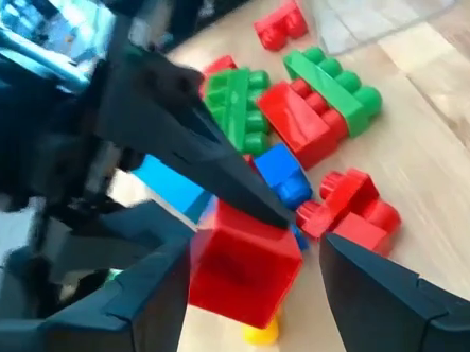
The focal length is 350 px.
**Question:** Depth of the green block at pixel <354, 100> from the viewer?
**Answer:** ~30.6 cm

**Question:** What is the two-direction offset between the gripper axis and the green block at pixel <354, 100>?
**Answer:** right by 10.4 cm; up by 3.0 cm

